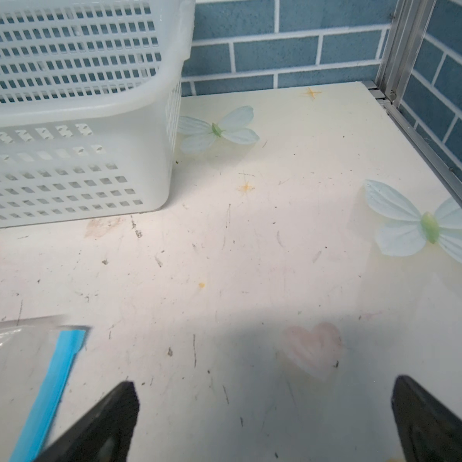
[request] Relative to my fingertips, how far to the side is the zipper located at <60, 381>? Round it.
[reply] left 5 inches
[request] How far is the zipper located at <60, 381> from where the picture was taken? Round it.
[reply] 6 inches
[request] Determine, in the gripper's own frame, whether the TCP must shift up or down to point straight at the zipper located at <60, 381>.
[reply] down
